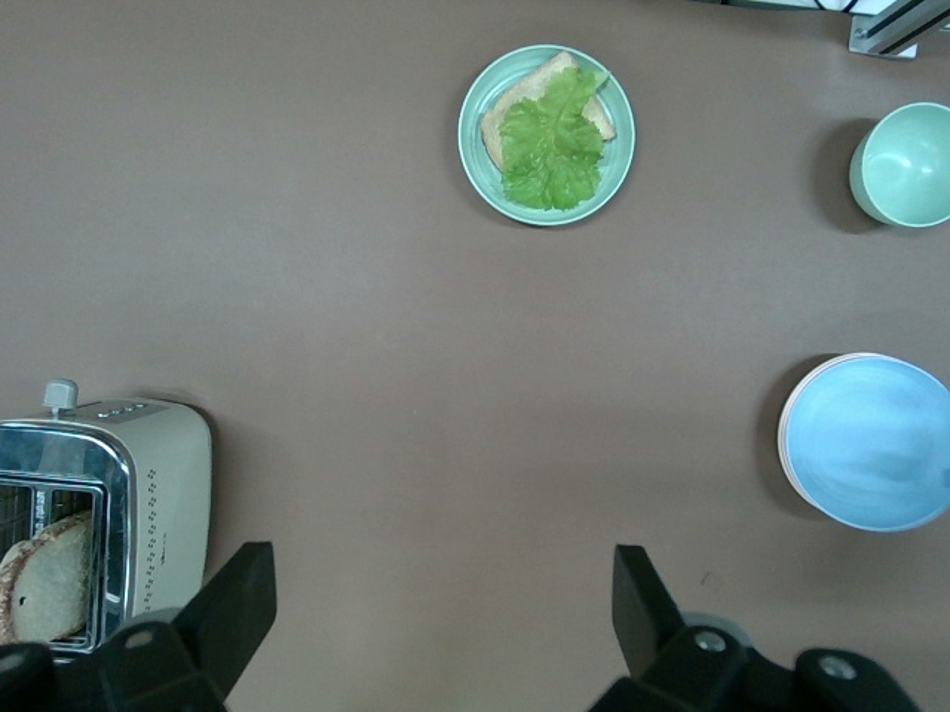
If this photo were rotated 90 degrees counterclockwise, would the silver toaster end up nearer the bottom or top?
Bottom

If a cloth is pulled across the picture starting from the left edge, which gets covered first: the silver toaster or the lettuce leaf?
The silver toaster

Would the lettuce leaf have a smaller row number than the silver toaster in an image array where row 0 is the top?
Yes

